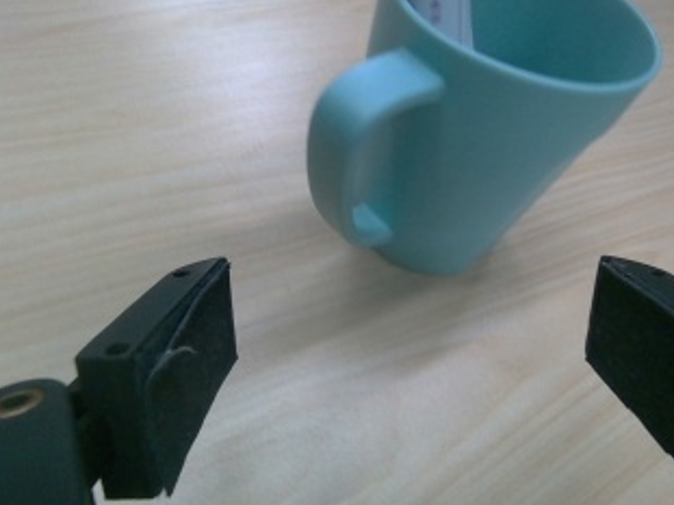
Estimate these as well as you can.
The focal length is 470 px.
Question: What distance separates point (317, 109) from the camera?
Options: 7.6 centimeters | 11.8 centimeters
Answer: 11.8 centimeters

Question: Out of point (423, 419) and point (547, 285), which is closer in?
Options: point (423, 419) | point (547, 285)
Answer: point (423, 419)

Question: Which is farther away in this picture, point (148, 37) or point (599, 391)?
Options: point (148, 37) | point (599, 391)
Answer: point (148, 37)

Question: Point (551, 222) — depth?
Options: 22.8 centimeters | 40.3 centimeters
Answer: 22.8 centimeters

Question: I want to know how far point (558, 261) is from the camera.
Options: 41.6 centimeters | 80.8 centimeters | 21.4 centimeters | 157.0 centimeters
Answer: 21.4 centimeters

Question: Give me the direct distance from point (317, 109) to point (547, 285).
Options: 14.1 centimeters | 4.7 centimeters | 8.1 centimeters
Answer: 14.1 centimeters

